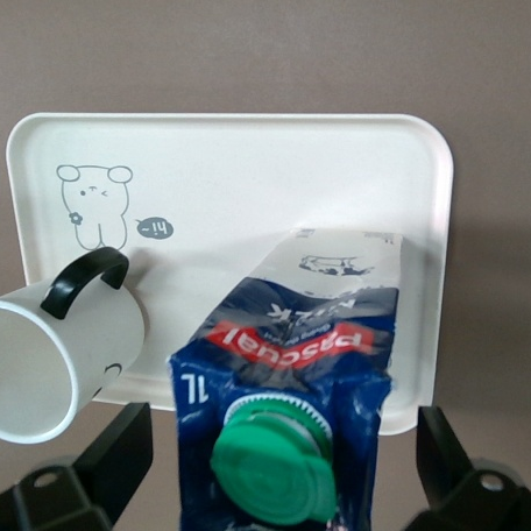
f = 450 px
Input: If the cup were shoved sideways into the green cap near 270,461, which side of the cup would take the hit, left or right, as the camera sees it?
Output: right
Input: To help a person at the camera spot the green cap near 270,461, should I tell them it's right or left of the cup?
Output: right
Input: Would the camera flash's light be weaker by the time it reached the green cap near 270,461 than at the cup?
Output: no
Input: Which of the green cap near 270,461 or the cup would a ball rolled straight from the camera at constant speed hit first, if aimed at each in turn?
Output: the green cap
